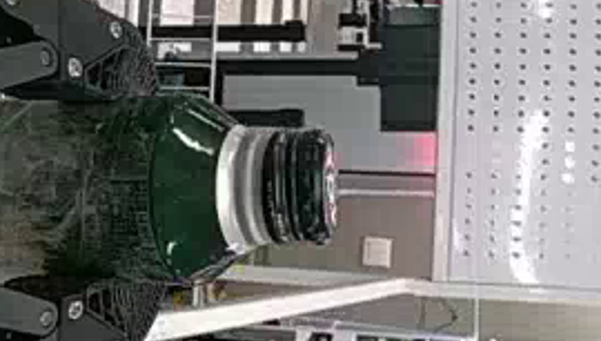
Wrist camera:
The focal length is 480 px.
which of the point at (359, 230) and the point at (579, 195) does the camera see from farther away the point at (359, 230)
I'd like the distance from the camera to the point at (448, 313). 1.96 m
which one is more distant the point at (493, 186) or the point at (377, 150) the point at (377, 150)
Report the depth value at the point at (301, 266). 2.17 m
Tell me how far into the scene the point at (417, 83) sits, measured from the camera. 1.42 m
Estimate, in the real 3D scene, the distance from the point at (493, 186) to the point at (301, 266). 1.76 m
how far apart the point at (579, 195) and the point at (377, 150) 1.71 m
